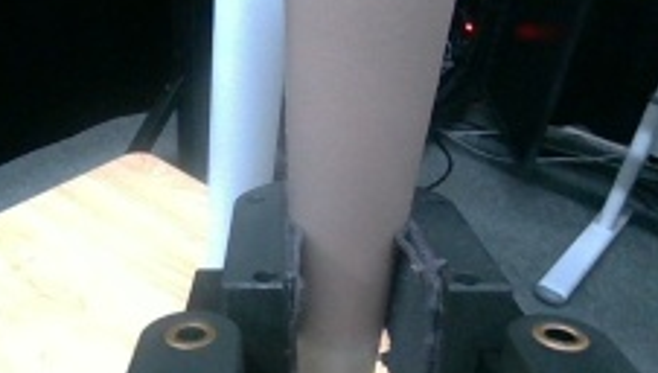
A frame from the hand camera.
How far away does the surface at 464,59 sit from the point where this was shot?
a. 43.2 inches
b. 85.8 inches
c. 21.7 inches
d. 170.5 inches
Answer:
b
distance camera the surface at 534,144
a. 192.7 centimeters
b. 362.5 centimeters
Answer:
a
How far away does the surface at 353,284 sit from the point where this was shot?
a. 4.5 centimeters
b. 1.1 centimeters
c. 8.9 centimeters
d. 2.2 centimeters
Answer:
c
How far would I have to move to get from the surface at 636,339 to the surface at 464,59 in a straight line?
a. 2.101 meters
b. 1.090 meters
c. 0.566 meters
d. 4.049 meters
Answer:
b
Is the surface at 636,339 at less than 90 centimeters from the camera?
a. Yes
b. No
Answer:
b
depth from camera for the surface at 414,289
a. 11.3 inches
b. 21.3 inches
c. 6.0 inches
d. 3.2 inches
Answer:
d
